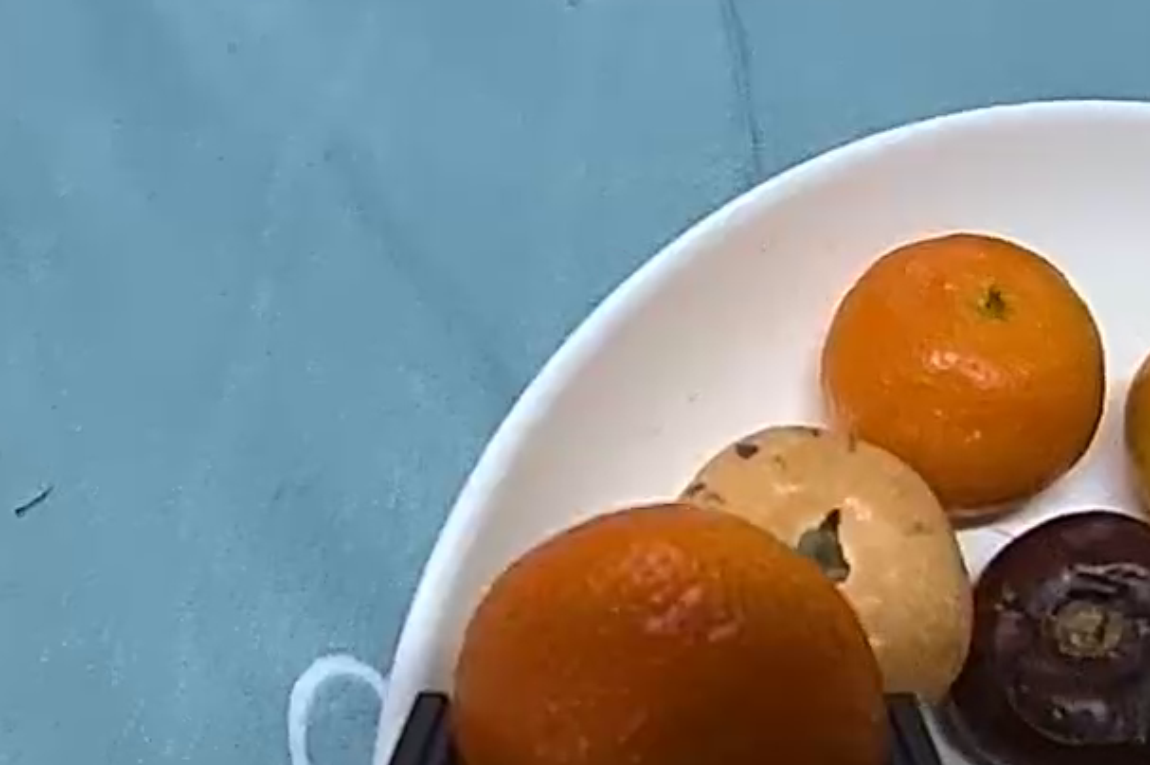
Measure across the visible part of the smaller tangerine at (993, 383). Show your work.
True size: about 4.4 cm
Endpoints: (856, 280), (1086, 453)
Apparent size = sqrt((1086 - 856)^2 + (453 - 280)^2) = 288 px
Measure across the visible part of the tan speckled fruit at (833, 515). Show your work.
True size: about 4.1 cm
Endpoints: (749, 436), (967, 642)
Apparent size = sqrt((967 - 749)^2 + (642 - 436)^2) = 300 px
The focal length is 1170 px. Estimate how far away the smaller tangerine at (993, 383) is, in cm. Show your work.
Depth = focal length * true size / apparent size = 1170 * 4.4 / 288 = 17.9 cm
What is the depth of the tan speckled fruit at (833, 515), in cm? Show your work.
Depth = focal length * true size / apparent size = 1170 * 4.1 / 300 = 16.0 cm
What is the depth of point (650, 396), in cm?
17.2
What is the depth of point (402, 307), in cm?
21.7
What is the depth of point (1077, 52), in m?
0.258
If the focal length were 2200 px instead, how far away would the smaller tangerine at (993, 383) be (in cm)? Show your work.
Depth = focal length * true size / apparent size = 2200 * 4.4 / 288 = 33.6 cm
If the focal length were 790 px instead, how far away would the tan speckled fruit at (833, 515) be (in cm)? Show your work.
Depth = focal length * true size / apparent size = 790 * 4.1 / 300 = 10.8 cm
